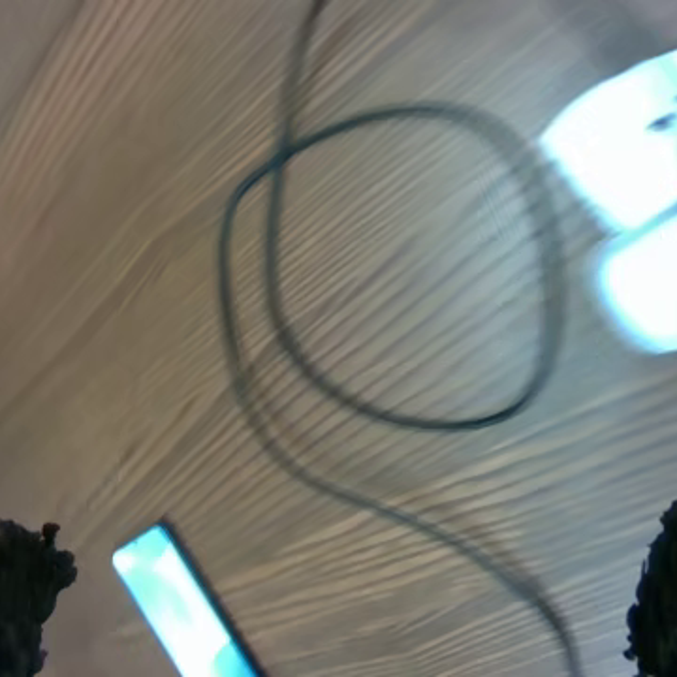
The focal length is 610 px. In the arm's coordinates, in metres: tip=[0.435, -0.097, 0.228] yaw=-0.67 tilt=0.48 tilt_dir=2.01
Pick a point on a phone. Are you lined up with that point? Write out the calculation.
Phone: pixel (188, 619)
Where the gripper would land: (555, 311)
Error right in the picture: about -0.243 m
Error up in the picture: about -0.254 m
Picture right, in the arm's axes = (cos(yaw), sin(yaw)) = (cos(-0.67), sin(-0.67)) = (0.784, -0.621)
Picture up, in the arm's axes = (-sin(yaw), cos(yaw)) = (0.621, 0.784)
Move = error right * picture right + error up * picture up = -0.243 * (0.784, -0.621) + (-0.254) * (0.621, 0.784) = (-0.348, -0.048) m
Target = tip + move = (0.435, -0.097) + (-0.348, -0.048) = (0.087, -0.145) m
Length of the move = sqrt((-0.348)^2 + (-0.048)^2) = 0.351 m
Lined up (within 0.02 m)? 0.351 >= 0.02, so no
